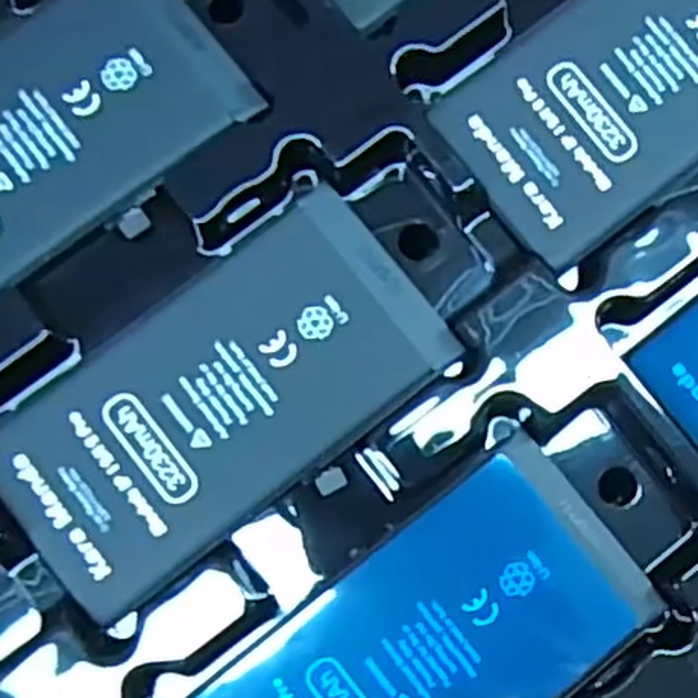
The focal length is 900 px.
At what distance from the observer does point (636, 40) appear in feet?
0.605

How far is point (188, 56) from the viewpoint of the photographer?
0.610 ft

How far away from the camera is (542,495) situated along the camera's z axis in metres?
0.168

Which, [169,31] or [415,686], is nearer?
[415,686]

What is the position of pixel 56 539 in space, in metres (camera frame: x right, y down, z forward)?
(-0.053, 0.035, 0.166)

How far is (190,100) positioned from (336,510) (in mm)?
86

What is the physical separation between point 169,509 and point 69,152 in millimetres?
72

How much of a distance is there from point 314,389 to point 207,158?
0.049 meters

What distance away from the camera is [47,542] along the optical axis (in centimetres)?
16.6

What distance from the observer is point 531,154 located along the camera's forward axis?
18.0 cm

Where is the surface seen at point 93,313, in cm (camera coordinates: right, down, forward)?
(-4.9, -0.7, 17.9)

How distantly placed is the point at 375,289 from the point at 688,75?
0.078 metres

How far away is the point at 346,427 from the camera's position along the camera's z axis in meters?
0.170

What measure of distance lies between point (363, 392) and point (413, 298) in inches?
0.83

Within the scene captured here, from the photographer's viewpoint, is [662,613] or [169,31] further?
[169,31]

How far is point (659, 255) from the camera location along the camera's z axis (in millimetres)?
173

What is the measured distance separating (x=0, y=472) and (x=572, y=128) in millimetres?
129

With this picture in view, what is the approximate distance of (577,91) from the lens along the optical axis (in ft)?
0.599

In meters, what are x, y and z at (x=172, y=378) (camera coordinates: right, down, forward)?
(-0.033, 0.006, 0.172)

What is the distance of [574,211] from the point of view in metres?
0.178
